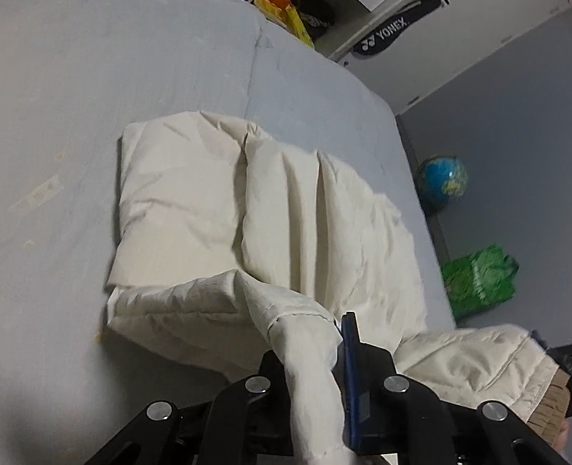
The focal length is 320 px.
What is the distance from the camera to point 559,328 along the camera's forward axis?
109.9 centimetres

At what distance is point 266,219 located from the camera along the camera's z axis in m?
0.33

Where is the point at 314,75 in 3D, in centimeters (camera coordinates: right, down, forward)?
(7.3, -46.0, 85.2)

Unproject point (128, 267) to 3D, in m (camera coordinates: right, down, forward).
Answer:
(-0.149, 0.031, 0.273)

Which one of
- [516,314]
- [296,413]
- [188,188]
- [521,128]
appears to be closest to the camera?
[296,413]

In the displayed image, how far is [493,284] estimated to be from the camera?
1.33 metres

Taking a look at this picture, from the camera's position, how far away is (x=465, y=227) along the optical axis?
68.70 inches

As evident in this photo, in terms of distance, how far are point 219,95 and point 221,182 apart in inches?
10.20

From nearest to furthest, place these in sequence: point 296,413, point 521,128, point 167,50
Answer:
point 296,413 → point 167,50 → point 521,128

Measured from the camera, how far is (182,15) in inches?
23.12

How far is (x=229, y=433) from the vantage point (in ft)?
0.22

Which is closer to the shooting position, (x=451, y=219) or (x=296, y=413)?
(x=296, y=413)

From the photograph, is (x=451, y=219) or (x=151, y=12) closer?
(x=151, y=12)

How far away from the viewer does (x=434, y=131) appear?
7.045 ft

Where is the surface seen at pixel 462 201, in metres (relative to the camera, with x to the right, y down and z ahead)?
(1.125, -0.211, 1.812)

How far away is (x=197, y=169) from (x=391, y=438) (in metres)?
0.36

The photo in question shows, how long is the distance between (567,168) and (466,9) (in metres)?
1.28

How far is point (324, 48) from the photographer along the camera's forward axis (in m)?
1.56

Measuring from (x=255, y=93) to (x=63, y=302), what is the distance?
53.8 cm

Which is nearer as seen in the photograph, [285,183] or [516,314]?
[285,183]

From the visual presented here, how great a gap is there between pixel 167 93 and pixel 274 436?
52.0 centimetres

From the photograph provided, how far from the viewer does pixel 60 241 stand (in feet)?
0.86

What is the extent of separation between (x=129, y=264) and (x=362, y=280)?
250 mm
